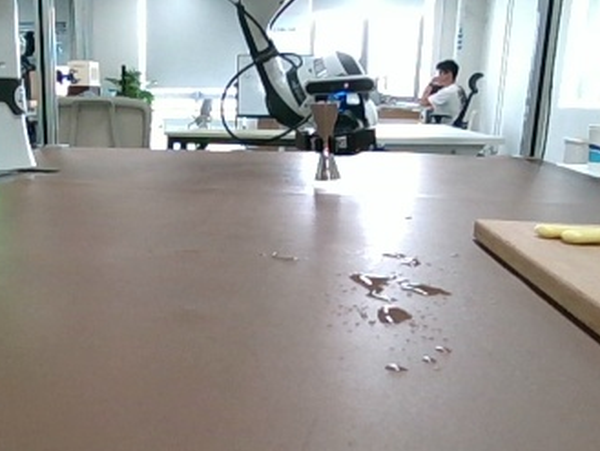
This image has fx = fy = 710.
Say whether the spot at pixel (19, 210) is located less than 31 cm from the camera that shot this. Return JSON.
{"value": false}
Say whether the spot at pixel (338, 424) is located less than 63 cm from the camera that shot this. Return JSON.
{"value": true}
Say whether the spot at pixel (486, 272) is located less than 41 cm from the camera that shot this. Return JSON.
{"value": false}
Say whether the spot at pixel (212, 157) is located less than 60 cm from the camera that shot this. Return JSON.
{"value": false}
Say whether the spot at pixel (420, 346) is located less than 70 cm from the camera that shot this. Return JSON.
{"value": true}
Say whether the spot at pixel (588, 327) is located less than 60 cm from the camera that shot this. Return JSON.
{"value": true}
